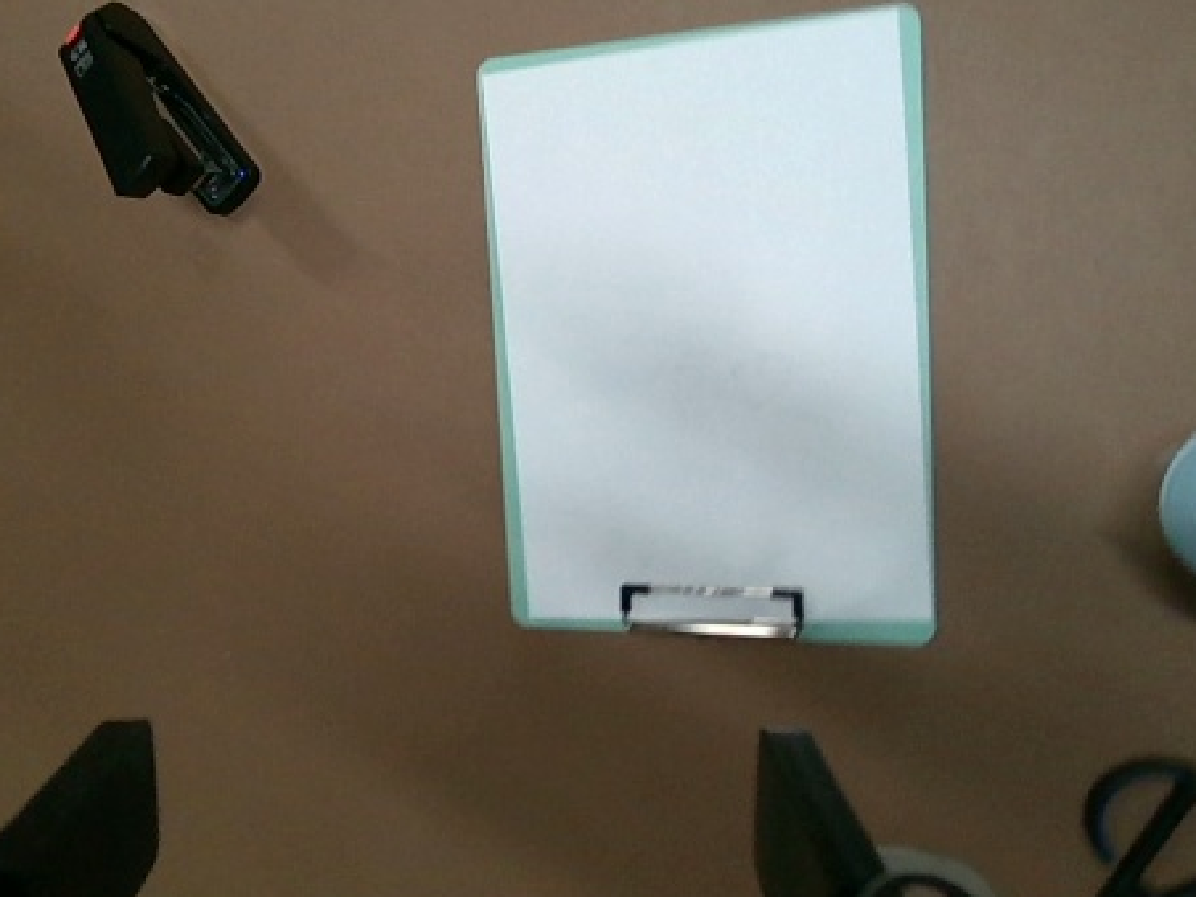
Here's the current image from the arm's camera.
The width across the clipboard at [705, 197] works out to 22 cm.
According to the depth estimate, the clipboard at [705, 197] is 52 cm from the camera.
